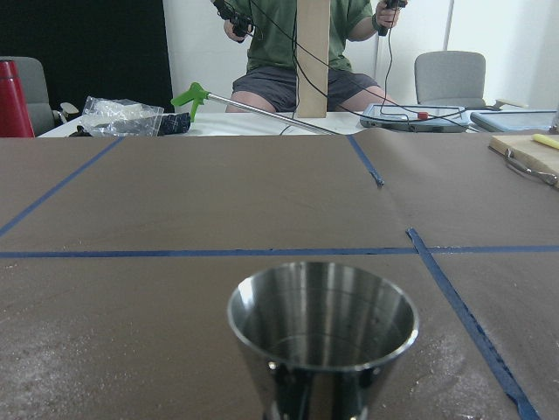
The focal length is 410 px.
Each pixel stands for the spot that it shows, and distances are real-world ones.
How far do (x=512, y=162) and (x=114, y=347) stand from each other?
1.803 ft

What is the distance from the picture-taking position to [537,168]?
529mm

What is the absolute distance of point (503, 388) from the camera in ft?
0.75

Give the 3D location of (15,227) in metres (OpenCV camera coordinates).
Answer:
(-0.269, 0.016, 0.412)

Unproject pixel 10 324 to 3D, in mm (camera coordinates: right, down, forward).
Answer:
(-188, 78, 282)

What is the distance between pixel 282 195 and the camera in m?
0.48

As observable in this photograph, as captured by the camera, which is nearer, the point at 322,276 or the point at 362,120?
the point at 322,276

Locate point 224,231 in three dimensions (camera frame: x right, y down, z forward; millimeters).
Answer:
(-55, 19, 402)

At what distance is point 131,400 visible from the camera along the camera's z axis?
0.735ft

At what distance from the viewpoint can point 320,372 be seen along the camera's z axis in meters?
0.15

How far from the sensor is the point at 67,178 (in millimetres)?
538

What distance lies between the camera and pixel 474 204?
0.45 meters

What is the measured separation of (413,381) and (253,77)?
1.49 metres

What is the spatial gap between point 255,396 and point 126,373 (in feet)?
0.26

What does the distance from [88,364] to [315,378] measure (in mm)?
164

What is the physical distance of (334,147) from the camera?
2.145ft

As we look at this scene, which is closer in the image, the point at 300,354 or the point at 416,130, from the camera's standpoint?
the point at 300,354

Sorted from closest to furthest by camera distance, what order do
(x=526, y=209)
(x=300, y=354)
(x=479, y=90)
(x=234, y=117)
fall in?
(x=300, y=354) < (x=526, y=209) < (x=234, y=117) < (x=479, y=90)

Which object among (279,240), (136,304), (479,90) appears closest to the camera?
(136,304)

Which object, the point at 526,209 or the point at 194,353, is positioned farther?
the point at 526,209

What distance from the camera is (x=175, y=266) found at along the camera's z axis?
34.6 cm

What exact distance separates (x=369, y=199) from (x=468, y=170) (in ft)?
0.59

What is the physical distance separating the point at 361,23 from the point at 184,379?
165.1 cm
